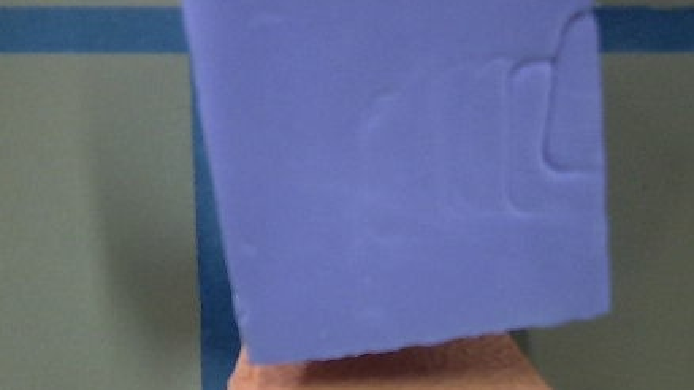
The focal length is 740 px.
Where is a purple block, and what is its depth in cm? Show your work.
Location: (400, 87)
Endpoints: (211, 166), (600, 105)
Span in pixels = √((600 − 211)² + (166 − 105)²) = 394 px
Actual span ≈ 5.7 cm
Depth = focal length × actual span / span in pixels = 740 × 5.7 / 394 = 10.7 cm
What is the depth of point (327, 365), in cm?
12.9
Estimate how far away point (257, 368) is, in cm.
13.0
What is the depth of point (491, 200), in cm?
10.9
